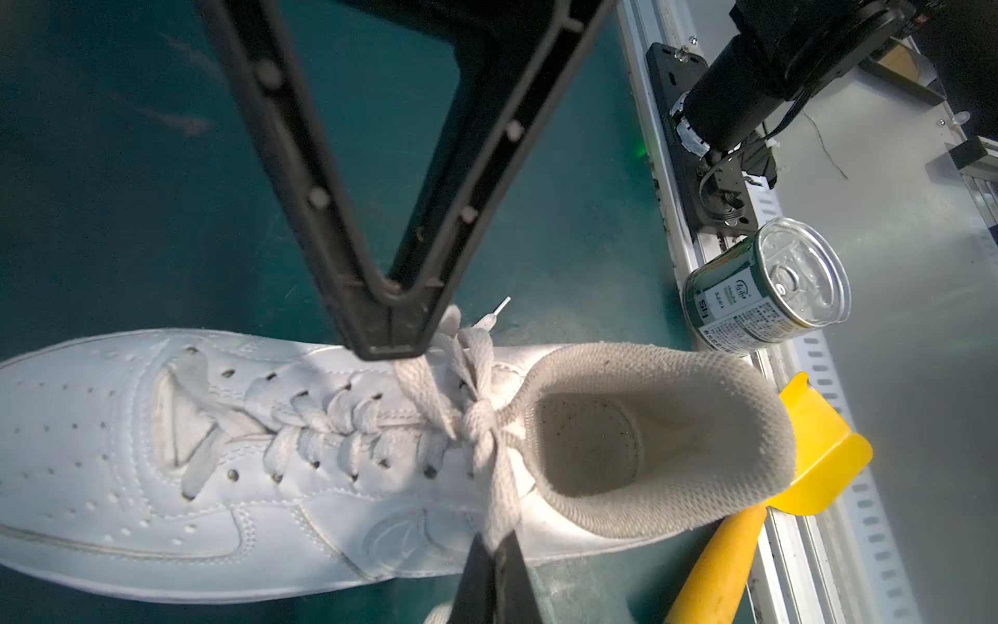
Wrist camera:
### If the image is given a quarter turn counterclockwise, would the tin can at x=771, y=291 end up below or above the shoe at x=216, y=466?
Above.

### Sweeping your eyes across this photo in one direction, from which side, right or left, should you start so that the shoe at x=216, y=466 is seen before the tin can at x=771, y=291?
Left.

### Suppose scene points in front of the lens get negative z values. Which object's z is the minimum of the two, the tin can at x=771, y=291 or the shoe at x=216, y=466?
The tin can.

